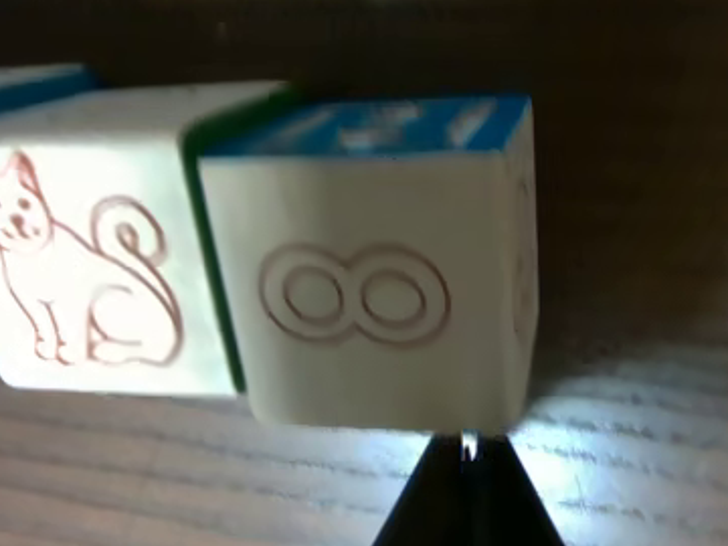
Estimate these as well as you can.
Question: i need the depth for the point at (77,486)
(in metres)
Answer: 0.133 metres

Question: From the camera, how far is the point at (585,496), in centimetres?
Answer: 10.2 centimetres

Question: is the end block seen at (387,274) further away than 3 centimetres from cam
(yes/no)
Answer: yes

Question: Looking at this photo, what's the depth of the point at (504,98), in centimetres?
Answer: 7.9 centimetres

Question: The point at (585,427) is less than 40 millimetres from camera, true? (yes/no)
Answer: no

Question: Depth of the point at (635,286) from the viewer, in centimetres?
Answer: 8.6 centimetres

